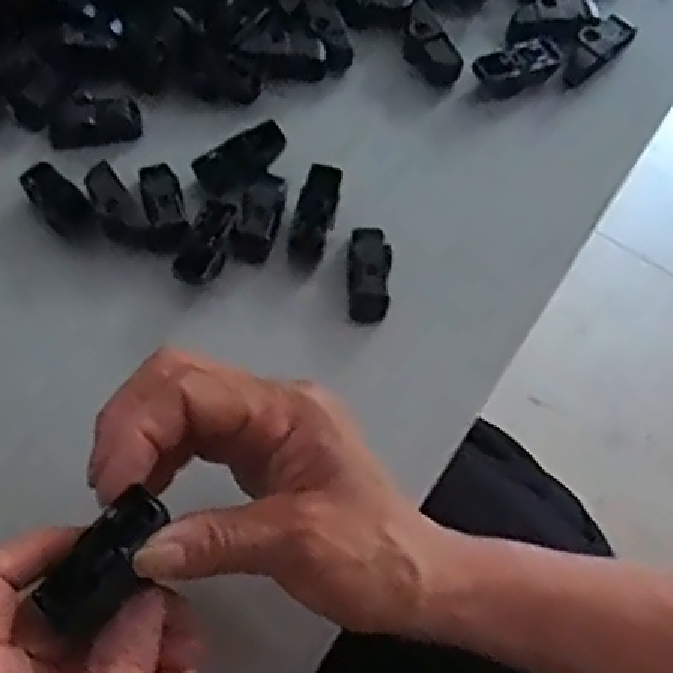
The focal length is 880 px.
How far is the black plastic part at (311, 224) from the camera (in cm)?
41.3
